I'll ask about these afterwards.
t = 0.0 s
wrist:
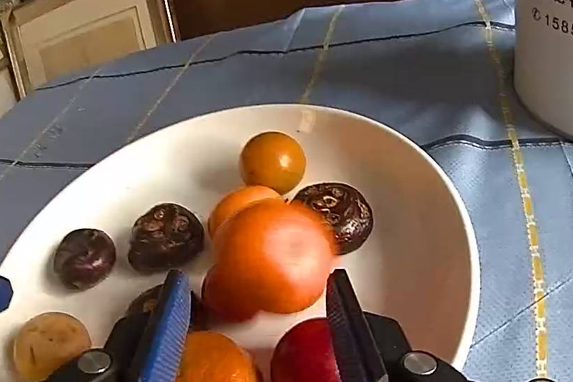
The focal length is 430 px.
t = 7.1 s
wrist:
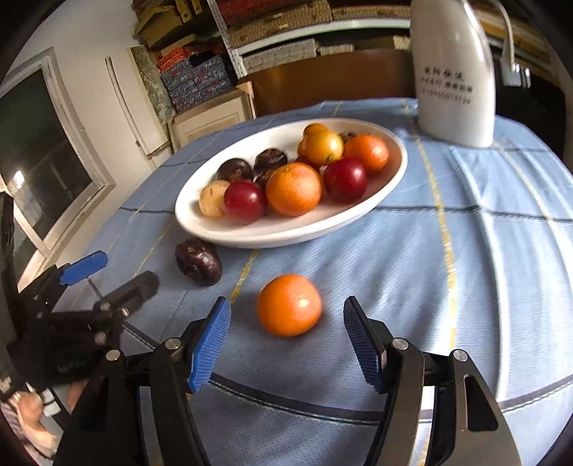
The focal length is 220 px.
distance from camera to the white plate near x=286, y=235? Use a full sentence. Along the camera's viewing axis, the white plate near x=286, y=235 is 5.5 inches out.
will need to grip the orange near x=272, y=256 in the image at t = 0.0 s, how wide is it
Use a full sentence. In reality, the orange near x=272, y=256 in the image at t = 0.0 s is 2.1 inches wide.
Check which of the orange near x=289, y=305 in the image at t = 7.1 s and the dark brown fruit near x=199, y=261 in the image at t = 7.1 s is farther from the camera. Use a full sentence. As for the orange near x=289, y=305 in the image at t = 7.1 s and the dark brown fruit near x=199, y=261 in the image at t = 7.1 s, the farther away is the dark brown fruit.
